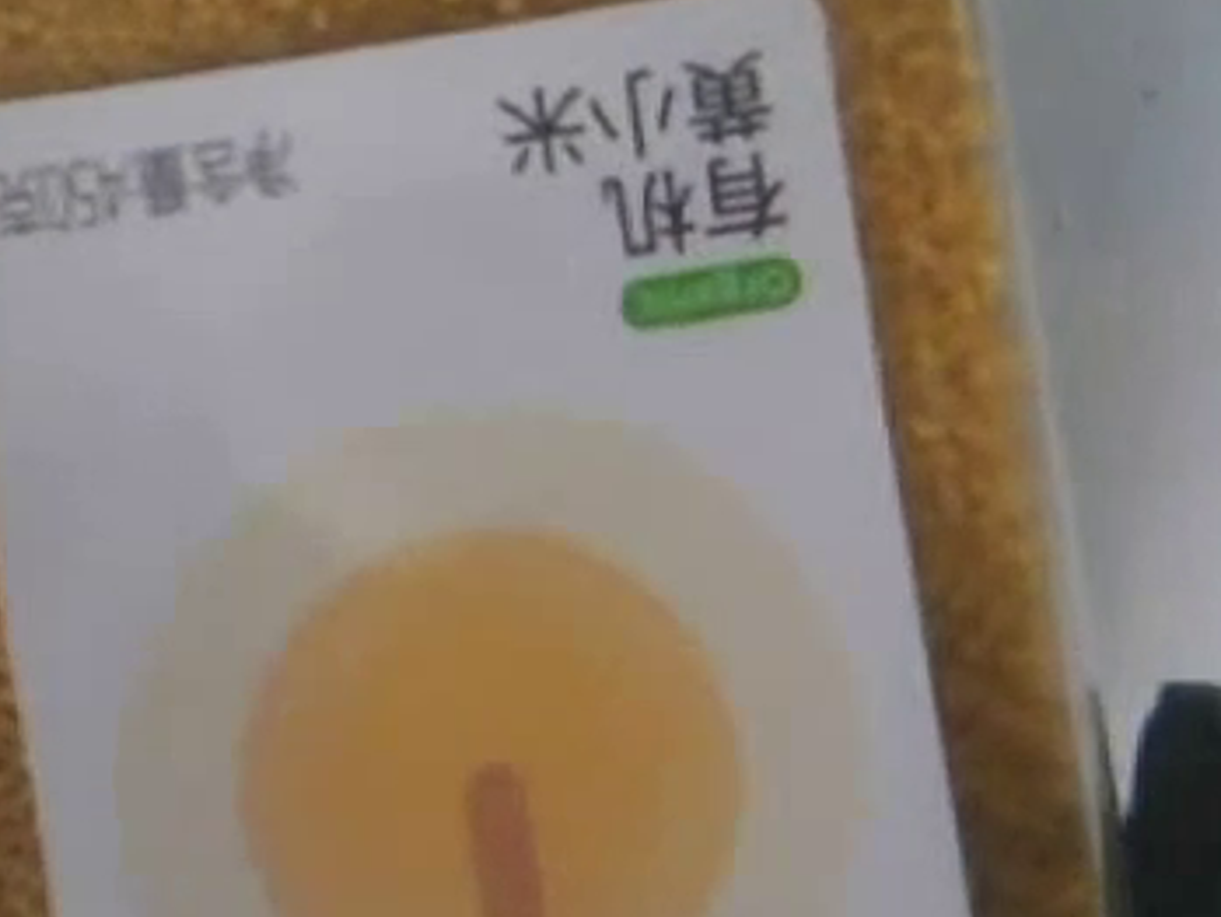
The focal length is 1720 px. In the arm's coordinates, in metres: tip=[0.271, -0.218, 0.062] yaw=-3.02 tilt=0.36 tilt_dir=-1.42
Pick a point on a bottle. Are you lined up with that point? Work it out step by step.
Bottle: at (456, 428)
Going straight down, the gripper lands at: (472, 808)
Offset right in the picture ≈ -0.002 m
Offset up in the picture ≈ 0.027 m
Picture right, in the arm's axes = (cos(yaw), sin(yaw)) = (cos(-3.02), sin(-3.02)) = (-0.993, -0.121)
Picture up, in the arm's axes = (-sin(yaw), cos(yaw)) = (0.121, -0.993)
Move = offset right × picture right + offset up × picture up = -0.002 × (-0.993, -0.121) + 0.027 × (0.121, -0.993) = (0.005, -0.027) m
New position = tip + move = (0.271, -0.218) + (0.005, -0.027) = (0.276, -0.245) m
Distance to move = √(0.005² + (-0.027)²) = 0.027 m
Lined up (within 0.02 m)? 0.027 ≥ 0.02, so no
